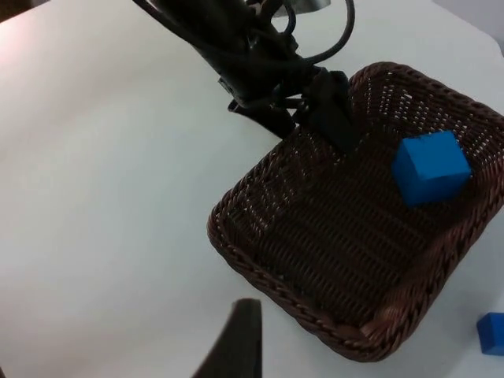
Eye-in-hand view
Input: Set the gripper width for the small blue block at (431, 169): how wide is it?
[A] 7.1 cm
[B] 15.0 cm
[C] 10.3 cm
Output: A
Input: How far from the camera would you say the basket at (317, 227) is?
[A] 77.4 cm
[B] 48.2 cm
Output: B
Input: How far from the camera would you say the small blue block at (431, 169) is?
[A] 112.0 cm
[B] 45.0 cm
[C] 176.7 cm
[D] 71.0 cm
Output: B
